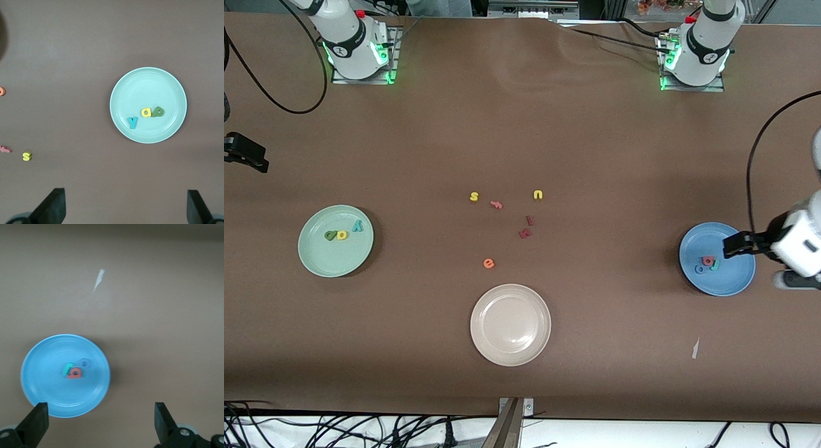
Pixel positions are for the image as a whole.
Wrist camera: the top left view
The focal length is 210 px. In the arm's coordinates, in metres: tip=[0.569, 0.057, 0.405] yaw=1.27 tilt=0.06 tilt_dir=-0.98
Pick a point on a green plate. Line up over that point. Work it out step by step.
Green plate: at (146, 86)
Where the gripper would land: (141, 116)
Error right in the image ≈ 0.012 m
Error up in the image ≈ 0.081 m
Image right, in the arm's axes = (cos(yaw), sin(yaw)) = (cos(1.27), sin(1.27)) = (0.296, 0.955)
Image up, in the arm's axes = (-sin(yaw), cos(yaw)) = (-0.955, 0.296)
Move = error right × image right + error up × image up = 0.012 × (0.296, 0.955) + 0.081 × (-0.955, 0.296) = (-0.074, 0.035) m
Goal = tip + move = (0.569, 0.057) + (-0.074, 0.035) = (0.495, 0.092) m
Distance to move = √((-0.074)² + 0.035²) = 0.082 m
Lined up before the move (within 0.02 m)? 0.082 ≥ 0.02, so no
